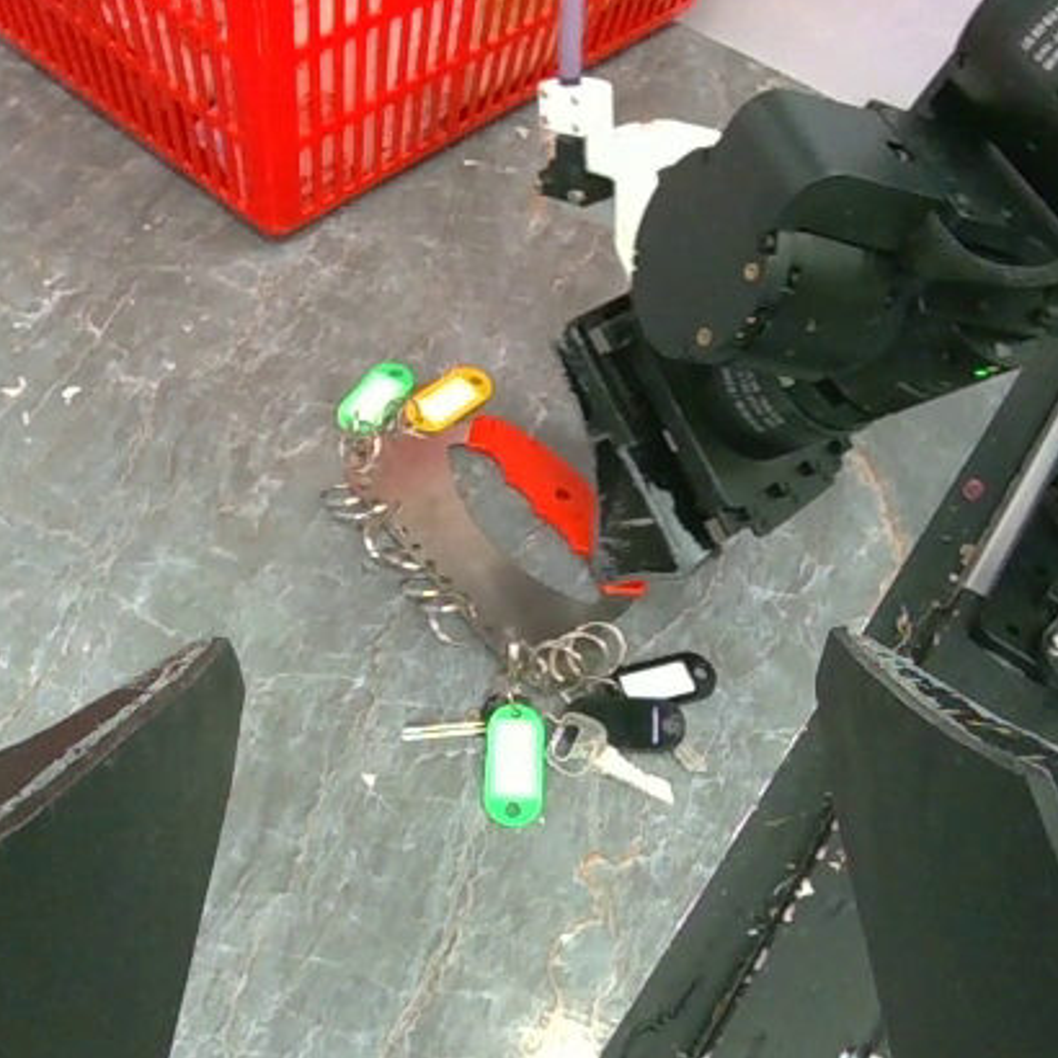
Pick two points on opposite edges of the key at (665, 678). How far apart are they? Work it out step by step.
Real size ≈ 4.2 cm
Edges: (612, 678), (716, 678)
Apparent size = 716 - 612 = 104 px
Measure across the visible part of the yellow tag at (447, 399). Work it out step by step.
Real size ≈ 4.4 cm
Edges: (407, 426), (485, 375)
Apparent size = √((485 - 407)² + (426 - 375)²) = 93 px
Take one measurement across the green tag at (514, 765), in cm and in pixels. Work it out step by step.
Real size ≈ 4.6 cm
Edges: (514, 705), (514, 827)
Apparent size = 827 - 705 = 122 px
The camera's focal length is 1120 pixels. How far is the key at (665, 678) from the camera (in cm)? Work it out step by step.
Depth = focal length × real size / apparent size = 1120 × 4.2 / 104 = 45.2 cm
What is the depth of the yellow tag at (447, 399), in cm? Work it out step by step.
Depth = focal length × real size / apparent size = 1120 × 4.4 / 93 = 53.0 cm
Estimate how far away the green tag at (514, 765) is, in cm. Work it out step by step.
Depth = focal length × real size / apparent size = 1120 × 4.6 / 122 = 42.2 cm
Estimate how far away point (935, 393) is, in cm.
33.5
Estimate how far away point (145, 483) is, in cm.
48.4
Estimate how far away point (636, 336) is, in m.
0.39
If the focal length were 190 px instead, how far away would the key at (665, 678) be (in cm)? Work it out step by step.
Depth = focal length × real size / apparent size = 190 × 4.2 / 104 = 7.7 cm
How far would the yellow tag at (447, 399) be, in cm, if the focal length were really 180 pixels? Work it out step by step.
Depth = focal length × real size / apparent size = 180 × 4.4 / 93 = 8.5 cm
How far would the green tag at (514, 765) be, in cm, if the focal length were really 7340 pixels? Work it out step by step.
Depth = focal length × real size / apparent size = 7340 × 4.6 / 122 = 276.8 cm
